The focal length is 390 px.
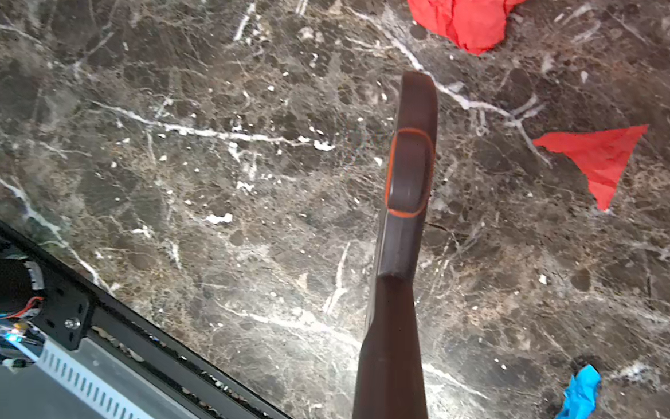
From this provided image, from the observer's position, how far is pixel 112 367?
0.47 meters

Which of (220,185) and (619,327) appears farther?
(220,185)

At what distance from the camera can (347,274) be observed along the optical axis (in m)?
0.37

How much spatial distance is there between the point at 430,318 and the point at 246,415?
0.22m

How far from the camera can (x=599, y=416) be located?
0.892 ft

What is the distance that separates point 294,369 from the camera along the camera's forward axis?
0.39 metres

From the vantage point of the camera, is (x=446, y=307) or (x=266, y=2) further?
(x=266, y=2)

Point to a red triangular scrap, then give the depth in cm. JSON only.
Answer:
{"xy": [596, 155], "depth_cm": 29.3}

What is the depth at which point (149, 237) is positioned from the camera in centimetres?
46.9

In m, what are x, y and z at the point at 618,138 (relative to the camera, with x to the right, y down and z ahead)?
(0.226, -0.052, 0.288)

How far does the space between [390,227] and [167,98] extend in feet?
1.31

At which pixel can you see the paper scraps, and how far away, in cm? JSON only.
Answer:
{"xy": [469, 9], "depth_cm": 33.5}

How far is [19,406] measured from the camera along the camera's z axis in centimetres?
53.1

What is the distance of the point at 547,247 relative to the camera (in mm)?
302

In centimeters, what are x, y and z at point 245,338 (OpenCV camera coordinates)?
(-9.2, 13.0, 41.1)

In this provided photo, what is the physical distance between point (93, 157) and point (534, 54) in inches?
19.10

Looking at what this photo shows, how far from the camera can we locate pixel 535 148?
0.31m

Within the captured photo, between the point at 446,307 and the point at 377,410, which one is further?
the point at 446,307

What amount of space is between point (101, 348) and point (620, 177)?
570 mm
